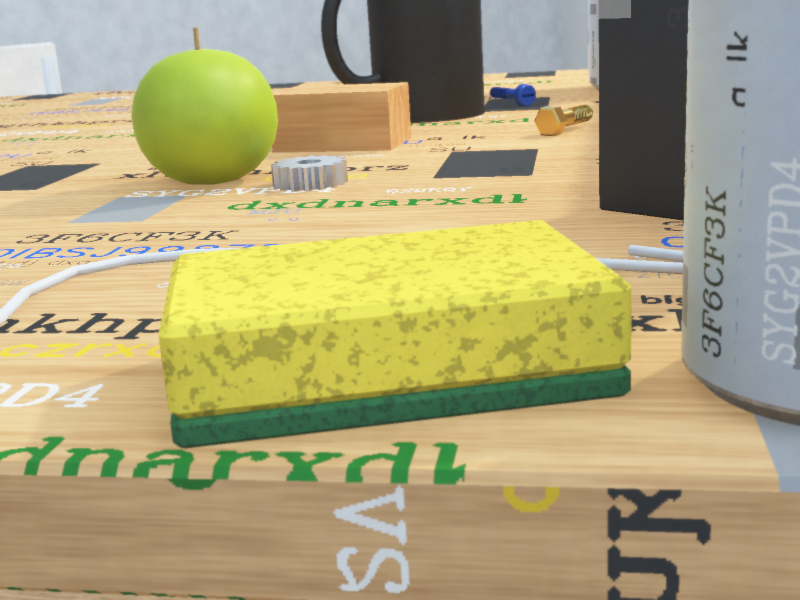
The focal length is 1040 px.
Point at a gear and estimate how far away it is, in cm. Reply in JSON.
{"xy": [309, 173], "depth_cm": 46.4}
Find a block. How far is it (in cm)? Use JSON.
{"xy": [342, 118], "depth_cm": 56.6}
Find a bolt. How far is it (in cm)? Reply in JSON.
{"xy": [519, 94], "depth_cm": 71.3}
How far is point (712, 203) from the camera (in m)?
0.201
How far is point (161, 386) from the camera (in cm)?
24.1
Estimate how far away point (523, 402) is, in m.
0.215
